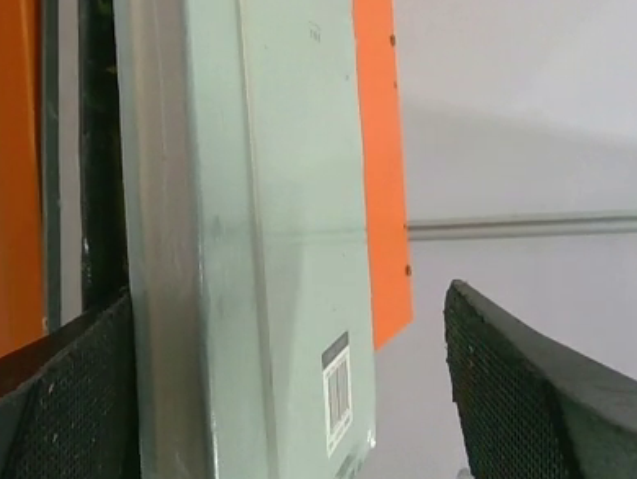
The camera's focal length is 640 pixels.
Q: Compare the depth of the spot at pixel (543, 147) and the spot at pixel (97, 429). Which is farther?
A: The spot at pixel (543, 147)
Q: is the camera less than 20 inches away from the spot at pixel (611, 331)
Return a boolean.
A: False
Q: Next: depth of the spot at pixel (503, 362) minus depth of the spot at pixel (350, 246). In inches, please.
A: -5 inches
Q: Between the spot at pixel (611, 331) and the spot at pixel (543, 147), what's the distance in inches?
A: 13 inches
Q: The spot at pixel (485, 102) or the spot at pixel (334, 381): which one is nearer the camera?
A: The spot at pixel (334, 381)
